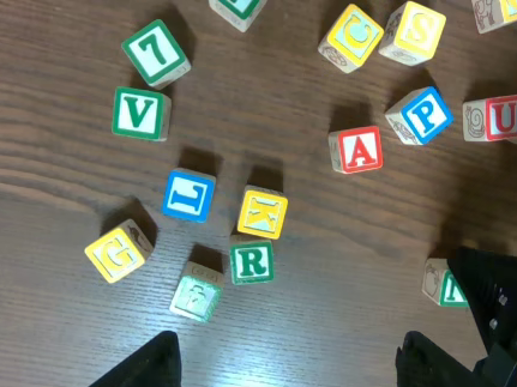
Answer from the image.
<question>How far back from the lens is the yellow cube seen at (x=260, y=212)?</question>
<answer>10.7 inches.</answer>
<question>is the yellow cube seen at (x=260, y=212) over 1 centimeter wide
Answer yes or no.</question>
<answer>Yes.</answer>
